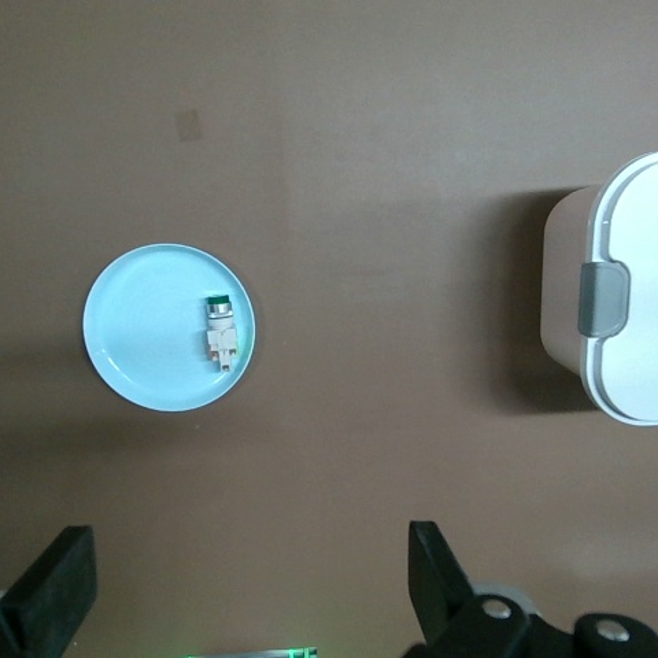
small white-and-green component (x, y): 220,333
